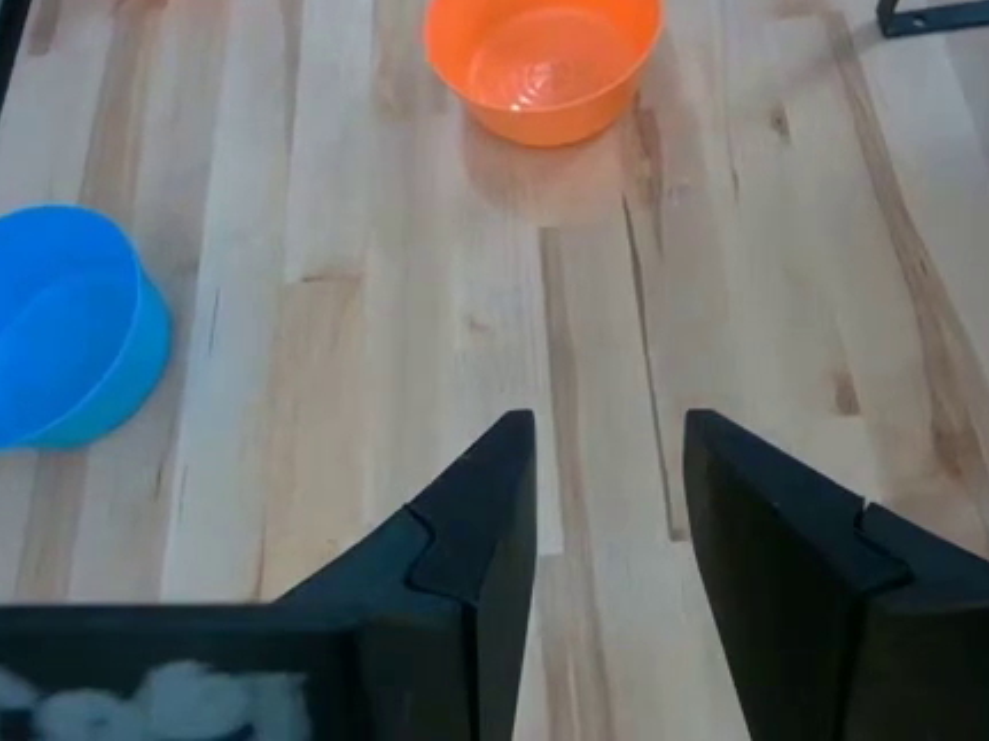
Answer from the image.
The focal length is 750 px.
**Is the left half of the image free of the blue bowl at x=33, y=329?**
no

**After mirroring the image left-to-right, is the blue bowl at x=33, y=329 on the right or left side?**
right

